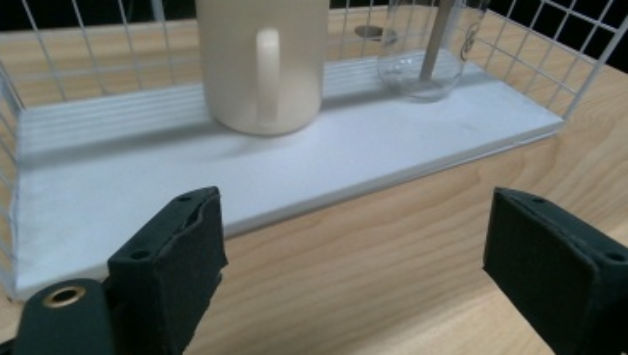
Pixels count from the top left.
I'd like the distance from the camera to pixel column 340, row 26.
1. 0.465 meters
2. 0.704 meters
1
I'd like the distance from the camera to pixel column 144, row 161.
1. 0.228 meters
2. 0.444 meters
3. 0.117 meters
1
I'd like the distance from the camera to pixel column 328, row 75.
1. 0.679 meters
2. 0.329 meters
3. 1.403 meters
2
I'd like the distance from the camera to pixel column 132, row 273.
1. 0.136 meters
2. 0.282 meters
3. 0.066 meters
3
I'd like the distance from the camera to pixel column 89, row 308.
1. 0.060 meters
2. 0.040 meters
1
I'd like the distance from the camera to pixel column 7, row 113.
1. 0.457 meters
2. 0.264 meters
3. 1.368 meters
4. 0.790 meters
2
